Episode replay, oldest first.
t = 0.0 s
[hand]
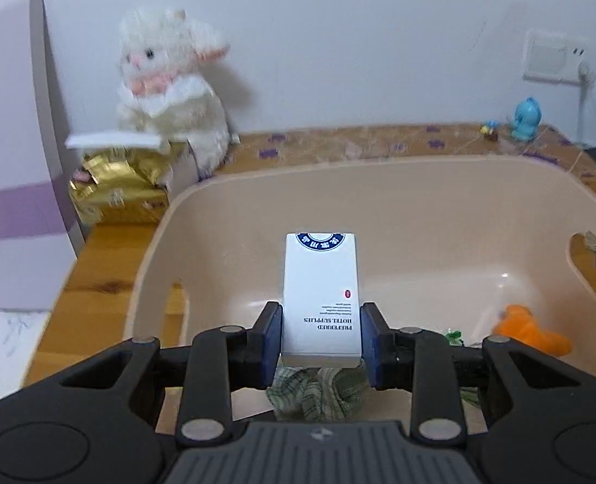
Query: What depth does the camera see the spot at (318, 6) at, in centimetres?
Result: 51.4 cm
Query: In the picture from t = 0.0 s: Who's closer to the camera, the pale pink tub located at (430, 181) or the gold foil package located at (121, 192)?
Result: the pale pink tub
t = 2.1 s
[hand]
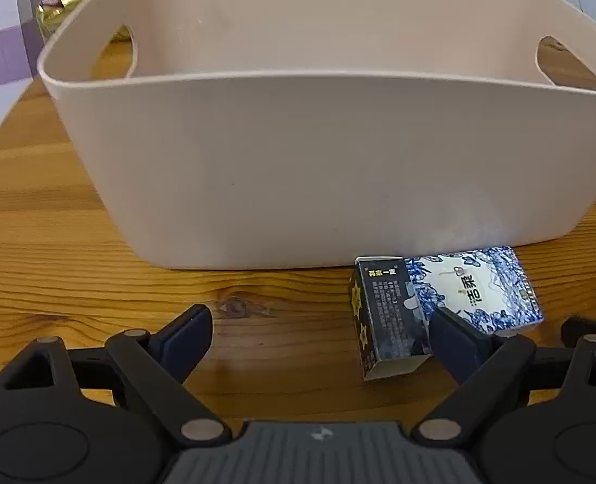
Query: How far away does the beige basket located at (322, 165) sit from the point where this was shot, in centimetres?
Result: 13.6 cm
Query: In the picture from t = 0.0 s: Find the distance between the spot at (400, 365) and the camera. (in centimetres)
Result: 10.0 cm
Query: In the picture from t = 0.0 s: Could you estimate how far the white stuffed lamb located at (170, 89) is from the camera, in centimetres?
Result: 46.0 cm
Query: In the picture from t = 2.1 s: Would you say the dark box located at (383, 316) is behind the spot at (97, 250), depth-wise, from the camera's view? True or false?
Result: false
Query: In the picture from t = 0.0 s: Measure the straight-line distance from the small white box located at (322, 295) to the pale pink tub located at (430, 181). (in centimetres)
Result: 17.8 cm
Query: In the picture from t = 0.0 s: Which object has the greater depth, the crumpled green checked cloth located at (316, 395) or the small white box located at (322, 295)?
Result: the crumpled green checked cloth
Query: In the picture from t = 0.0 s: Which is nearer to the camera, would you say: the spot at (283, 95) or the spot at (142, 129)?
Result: the spot at (142, 129)
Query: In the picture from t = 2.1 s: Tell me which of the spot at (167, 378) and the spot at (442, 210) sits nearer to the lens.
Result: the spot at (167, 378)
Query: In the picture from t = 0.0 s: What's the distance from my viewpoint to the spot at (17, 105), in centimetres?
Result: 48.5 cm
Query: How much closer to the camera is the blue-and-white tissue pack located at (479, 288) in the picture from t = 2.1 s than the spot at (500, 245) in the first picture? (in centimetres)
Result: 15.0 cm
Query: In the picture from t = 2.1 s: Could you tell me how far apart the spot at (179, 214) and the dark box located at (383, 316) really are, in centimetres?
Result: 9.4 cm
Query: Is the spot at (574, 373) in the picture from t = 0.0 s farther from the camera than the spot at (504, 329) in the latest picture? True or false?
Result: false
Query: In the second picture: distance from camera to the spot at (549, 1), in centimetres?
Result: 21.4 cm
